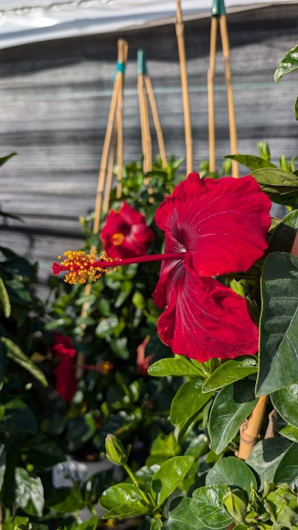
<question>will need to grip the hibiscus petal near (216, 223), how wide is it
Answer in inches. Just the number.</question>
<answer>2.8</answer>
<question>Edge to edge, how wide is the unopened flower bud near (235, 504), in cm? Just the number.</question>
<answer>1.4</answer>
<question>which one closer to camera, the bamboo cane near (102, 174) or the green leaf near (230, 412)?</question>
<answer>green leaf</answer>
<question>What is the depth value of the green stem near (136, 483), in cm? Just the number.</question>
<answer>56.5</answer>
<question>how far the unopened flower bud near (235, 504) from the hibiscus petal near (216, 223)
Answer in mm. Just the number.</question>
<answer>176</answer>
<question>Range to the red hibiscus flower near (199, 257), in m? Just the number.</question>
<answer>0.458</answer>
